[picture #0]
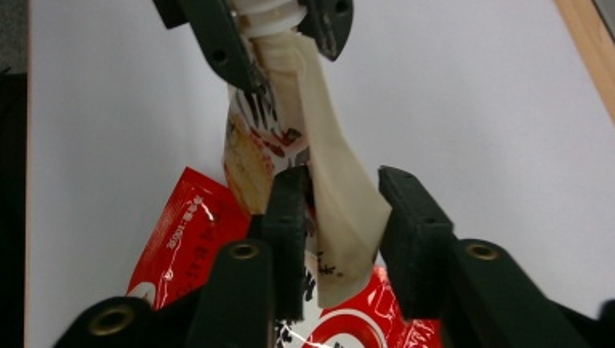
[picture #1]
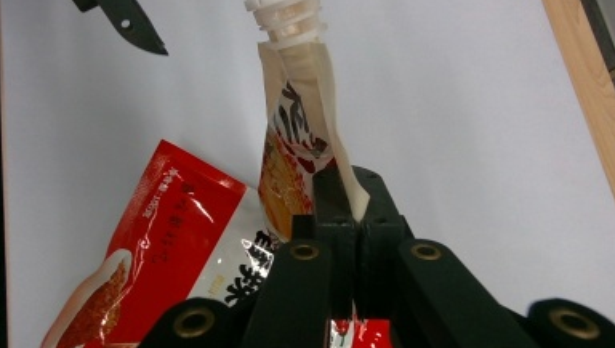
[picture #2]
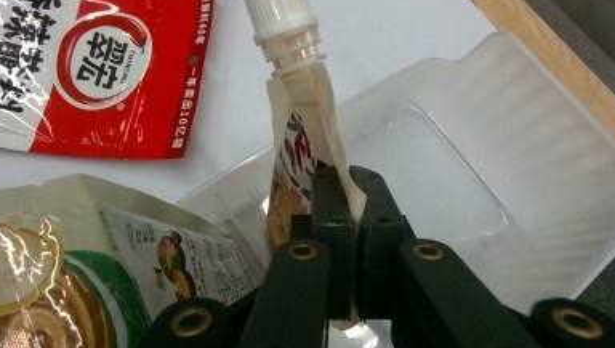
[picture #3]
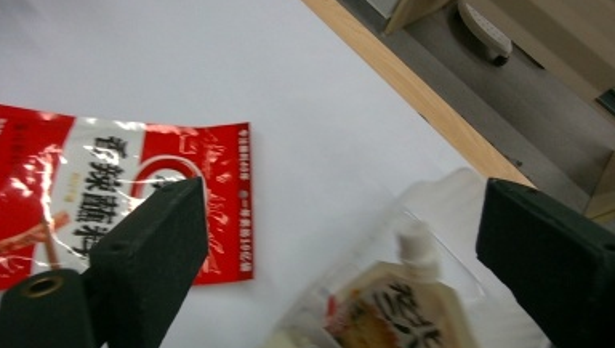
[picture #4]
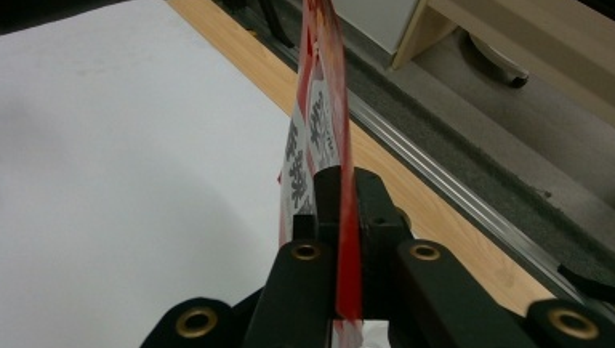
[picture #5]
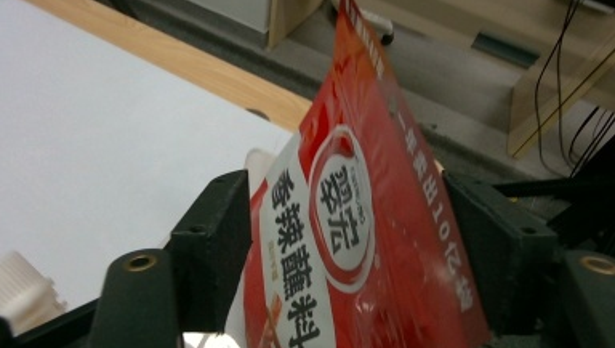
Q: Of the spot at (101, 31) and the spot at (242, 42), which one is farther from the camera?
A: spot at (242, 42)
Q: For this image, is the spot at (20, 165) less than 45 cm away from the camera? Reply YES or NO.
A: YES
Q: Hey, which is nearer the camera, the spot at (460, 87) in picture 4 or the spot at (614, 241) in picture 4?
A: spot at (614, 241) in picture 4
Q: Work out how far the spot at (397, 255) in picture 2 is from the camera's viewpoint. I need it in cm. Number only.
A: 7.1
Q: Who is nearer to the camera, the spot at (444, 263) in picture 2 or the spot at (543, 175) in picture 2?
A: spot at (444, 263) in picture 2
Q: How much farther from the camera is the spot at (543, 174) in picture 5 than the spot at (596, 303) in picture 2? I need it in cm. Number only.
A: 44.5
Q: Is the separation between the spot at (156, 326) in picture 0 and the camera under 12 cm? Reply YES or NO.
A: YES
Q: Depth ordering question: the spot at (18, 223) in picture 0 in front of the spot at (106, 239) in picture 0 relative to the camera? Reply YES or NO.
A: NO
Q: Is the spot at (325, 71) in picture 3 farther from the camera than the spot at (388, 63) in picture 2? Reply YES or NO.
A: YES
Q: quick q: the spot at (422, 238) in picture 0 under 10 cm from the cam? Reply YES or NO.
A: YES
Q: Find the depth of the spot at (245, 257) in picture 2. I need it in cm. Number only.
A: 21.8
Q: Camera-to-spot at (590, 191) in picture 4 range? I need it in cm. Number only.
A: 134.9
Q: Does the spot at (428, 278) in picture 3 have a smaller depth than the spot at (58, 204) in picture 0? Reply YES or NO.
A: YES
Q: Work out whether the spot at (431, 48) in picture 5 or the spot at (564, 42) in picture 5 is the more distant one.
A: spot at (431, 48) in picture 5
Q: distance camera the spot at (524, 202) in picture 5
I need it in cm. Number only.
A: 125.1
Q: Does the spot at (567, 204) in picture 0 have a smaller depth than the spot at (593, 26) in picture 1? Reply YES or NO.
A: YES
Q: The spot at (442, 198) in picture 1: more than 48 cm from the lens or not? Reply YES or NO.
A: NO
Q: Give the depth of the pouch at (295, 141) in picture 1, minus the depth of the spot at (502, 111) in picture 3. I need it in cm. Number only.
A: -144.4
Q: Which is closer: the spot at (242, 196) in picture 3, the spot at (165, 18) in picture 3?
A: spot at (242, 196) in picture 3
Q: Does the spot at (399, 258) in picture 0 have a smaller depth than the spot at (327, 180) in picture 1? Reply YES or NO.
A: YES
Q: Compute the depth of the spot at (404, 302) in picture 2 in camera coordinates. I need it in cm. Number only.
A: 6.8
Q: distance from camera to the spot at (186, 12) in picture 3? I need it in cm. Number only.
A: 43.3
